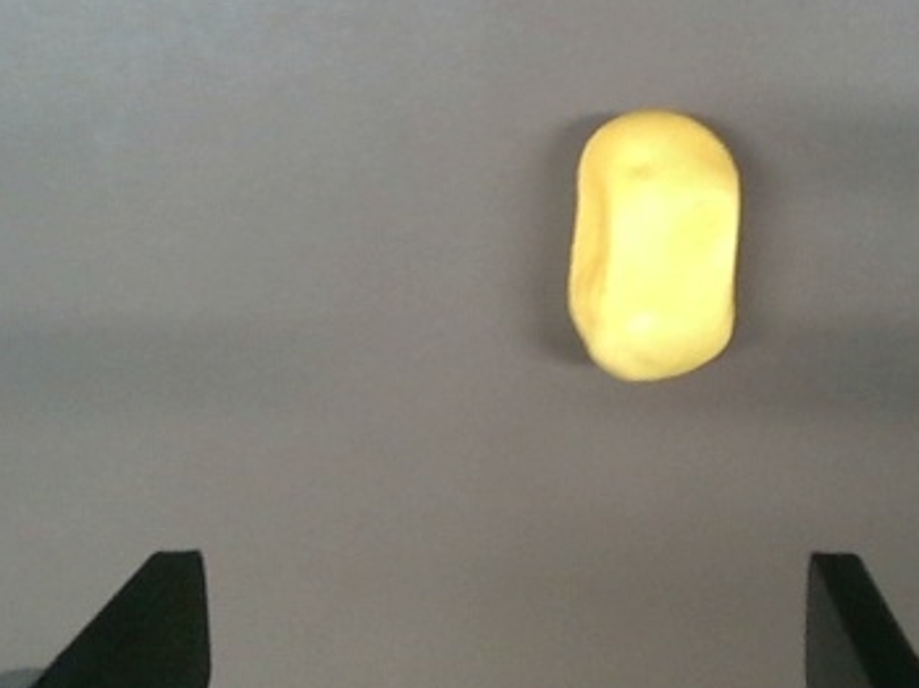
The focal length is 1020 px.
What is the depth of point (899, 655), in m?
0.119
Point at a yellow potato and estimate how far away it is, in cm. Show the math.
Pixel: (655, 248)
Edges: (647, 380), (661, 110)
Size in pixels = √((661 − 647)² + (380 − 110)²) = 270 px
Physical size ≈ 8.8 cm
Depth = focal length × physical size / size in pixels = 1020 × 8.8 / 270 = 33.2 cm
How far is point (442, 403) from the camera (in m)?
0.383
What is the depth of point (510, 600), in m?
0.395
